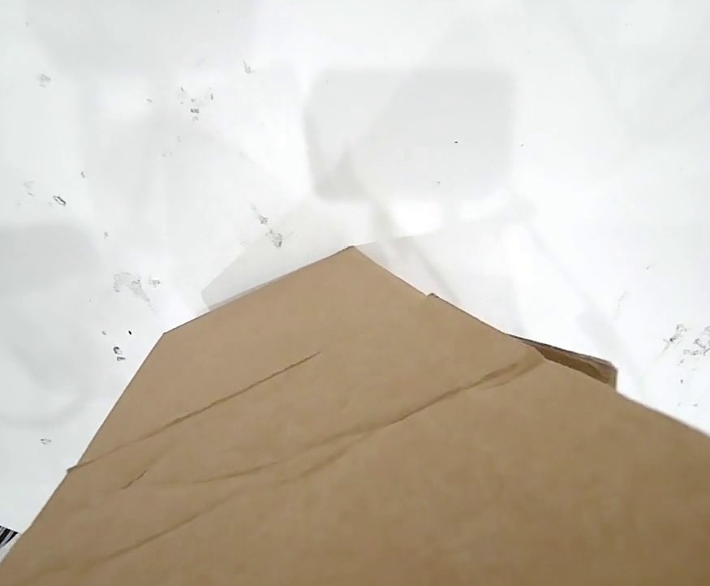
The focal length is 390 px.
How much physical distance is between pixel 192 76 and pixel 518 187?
12.0cm

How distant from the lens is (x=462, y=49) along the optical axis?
135 millimetres

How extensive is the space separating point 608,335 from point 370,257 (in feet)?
0.37

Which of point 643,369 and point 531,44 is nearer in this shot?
point 531,44

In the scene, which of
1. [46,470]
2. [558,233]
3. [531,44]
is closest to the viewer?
[531,44]

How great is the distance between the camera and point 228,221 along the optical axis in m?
0.16

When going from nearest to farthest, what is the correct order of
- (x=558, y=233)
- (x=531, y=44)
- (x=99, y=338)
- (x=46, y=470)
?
(x=531, y=44) < (x=558, y=233) < (x=99, y=338) < (x=46, y=470)

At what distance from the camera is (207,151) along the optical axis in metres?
0.15

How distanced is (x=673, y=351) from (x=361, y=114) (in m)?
0.17

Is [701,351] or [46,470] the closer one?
[701,351]

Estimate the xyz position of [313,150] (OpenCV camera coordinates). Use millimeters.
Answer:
(-18, -49, 147)

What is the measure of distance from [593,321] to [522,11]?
0.12 m

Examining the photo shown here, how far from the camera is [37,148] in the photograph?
0.15 meters

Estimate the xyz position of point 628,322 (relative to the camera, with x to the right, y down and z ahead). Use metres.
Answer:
(0.119, 0.014, 0.164)

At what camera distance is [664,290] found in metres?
0.16

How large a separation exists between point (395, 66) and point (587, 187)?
8.3 centimetres

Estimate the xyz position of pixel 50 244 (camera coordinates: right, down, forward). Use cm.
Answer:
(-12.3, -1.8, 16.1)

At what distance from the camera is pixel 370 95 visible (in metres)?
0.14

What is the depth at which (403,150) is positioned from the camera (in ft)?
0.48

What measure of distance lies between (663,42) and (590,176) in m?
0.05

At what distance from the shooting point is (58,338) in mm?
174

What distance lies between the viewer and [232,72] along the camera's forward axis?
0.14m

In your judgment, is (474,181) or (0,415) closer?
(474,181)
